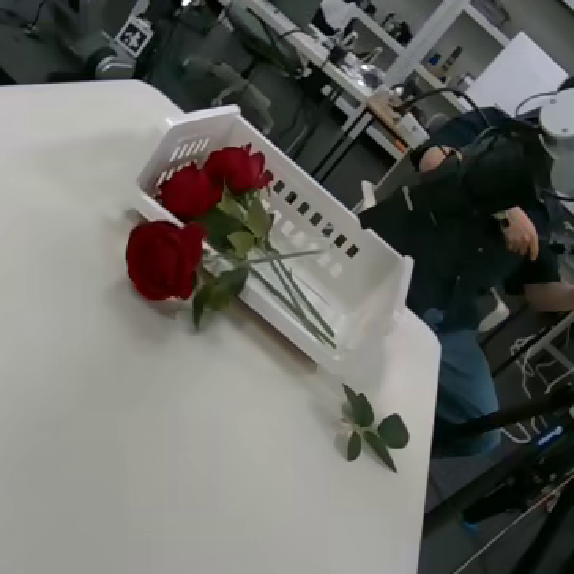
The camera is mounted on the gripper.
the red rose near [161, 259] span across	2.8 in
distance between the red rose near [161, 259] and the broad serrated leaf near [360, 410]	11.9 in
